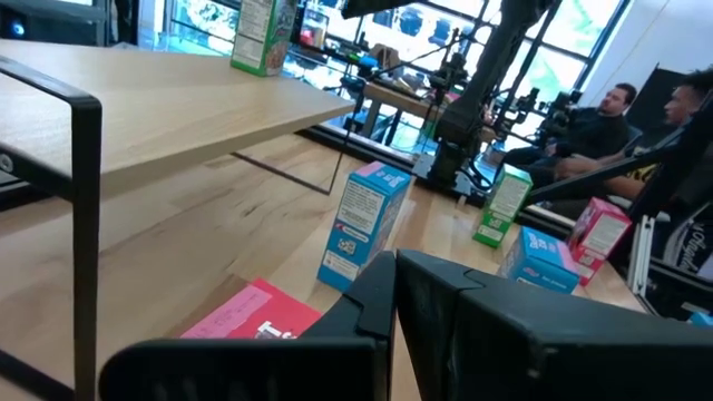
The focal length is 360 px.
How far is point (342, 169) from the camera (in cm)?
68.7
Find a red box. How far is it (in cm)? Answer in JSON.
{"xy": [603, 224], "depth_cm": 52.7}
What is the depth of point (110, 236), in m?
0.337
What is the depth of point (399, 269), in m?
0.089
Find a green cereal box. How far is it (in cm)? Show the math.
Position in the image: (265, 20)
Edges: (236, 30), (288, 40)
Span in the image = √((288 - 236)² + (40 - 30)²) = 53 px
Physical span ≈ 6.5 cm
Depth = focal length · physical span / span in the image = 360 · 6.5 / 53 = 44.2 cm
